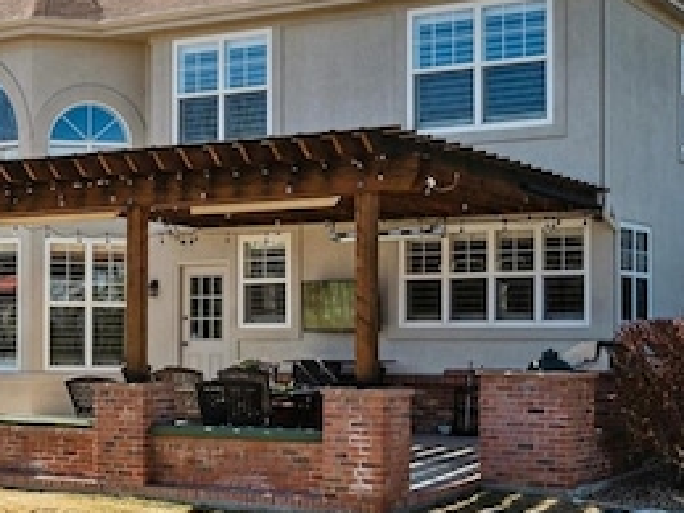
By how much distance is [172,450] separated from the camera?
12.5 meters

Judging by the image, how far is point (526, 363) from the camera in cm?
1726

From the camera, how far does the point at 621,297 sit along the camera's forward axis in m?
17.0

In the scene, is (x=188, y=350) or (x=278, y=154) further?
(x=188, y=350)

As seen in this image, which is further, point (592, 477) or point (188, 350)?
point (188, 350)

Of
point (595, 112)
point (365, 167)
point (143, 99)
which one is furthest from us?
point (143, 99)

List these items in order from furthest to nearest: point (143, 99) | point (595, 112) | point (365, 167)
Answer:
point (143, 99)
point (595, 112)
point (365, 167)

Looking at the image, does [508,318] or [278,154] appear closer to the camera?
[278,154]

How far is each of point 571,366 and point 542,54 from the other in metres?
3.85

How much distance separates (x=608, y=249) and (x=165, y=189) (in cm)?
625

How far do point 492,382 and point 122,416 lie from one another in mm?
3567

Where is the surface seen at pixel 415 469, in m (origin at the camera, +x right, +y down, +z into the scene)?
(0.72, 2.12, 13.47)

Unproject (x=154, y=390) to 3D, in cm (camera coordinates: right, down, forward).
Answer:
(-181, 129, 1274)

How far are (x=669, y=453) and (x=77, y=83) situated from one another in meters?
10.2

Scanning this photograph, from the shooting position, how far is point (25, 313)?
18855 mm

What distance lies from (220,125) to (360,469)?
26.9 feet

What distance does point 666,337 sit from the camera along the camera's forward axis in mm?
13176

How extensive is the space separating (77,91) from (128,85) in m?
0.77

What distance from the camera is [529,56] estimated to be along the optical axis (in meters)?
16.8

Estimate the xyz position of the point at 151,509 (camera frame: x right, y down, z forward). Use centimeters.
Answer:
(-169, 225, 1178)

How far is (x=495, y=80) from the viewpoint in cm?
1703

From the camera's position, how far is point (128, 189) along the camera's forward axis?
1308cm

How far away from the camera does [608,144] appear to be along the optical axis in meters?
16.5
